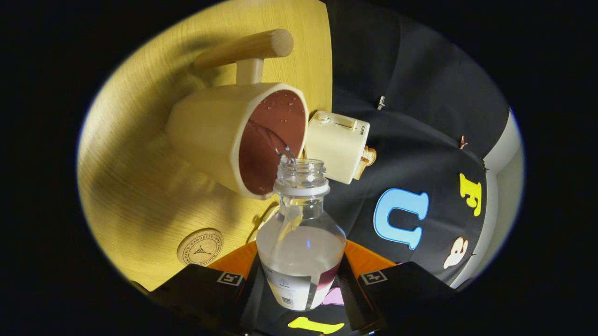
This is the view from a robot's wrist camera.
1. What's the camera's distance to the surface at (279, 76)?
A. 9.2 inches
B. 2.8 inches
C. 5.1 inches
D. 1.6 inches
A.
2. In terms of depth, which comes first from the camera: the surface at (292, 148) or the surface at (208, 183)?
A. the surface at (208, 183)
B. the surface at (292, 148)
B.
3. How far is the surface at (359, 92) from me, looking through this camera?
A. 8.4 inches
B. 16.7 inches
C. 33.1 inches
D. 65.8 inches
C.
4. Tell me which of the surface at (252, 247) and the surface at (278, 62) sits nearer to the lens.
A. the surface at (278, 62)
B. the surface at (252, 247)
B.
